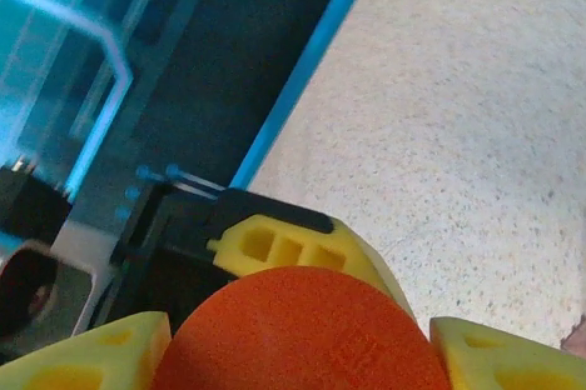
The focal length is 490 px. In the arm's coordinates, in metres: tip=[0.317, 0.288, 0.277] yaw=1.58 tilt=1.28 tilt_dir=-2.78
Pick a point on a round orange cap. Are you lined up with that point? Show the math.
Round orange cap: pixel (293, 368)
Spot straight below the gripper: (302, 341)
Error right in the image ~ 0.012 m
Error up in the image ~ -0.009 m
Image right, in the arm's axes = (cos(yaw), sin(yaw)) = (cos(1.58), sin(1.58)) = (-0.009, 1.000)
Image up, in the arm's axes = (-sin(yaw), cos(yaw)) = (-1.000, -0.009)
Move = error right * image right + error up * image up = 0.012 * (-0.009, 1.000) + (-0.009) * (-1.000, -0.009) = (0.009, 0.012) m
New position = tip + move = (0.317, 0.288) + (0.009, 0.012) = (0.326, 0.300) m
Length of the move = sqrt(0.009**2 + 0.012**2) = 0.015 m
Lined up (within 0.02 m)? 0.015 < 0.02, so yes
